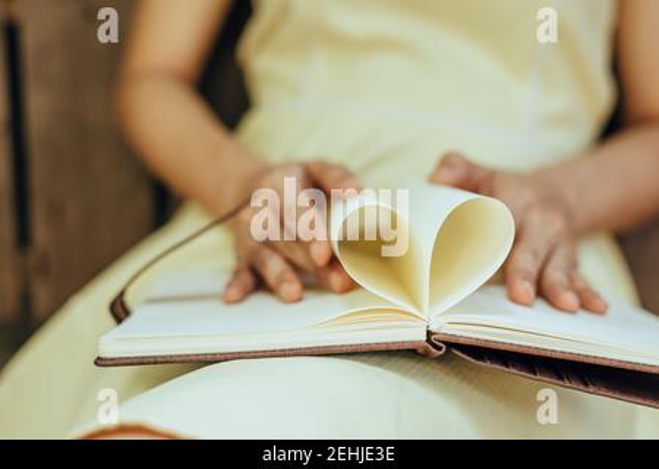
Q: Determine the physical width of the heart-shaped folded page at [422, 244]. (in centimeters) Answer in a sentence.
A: Side to side, the width of the heart-shaped folded page at [422, 244] is about 7.5 cm.
